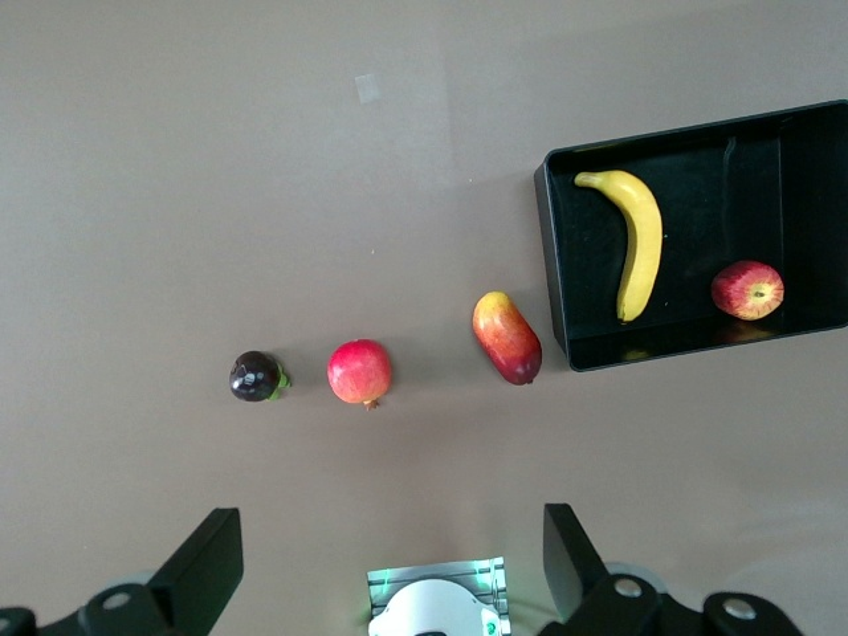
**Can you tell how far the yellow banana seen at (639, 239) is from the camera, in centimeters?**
61 centimeters

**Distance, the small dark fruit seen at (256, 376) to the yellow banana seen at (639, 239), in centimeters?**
48 centimeters

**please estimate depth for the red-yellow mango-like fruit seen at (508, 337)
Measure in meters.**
0.61 meters

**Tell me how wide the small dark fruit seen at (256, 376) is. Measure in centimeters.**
6 centimeters

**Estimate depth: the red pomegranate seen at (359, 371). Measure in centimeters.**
61 centimeters

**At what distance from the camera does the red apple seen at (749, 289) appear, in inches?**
23 inches

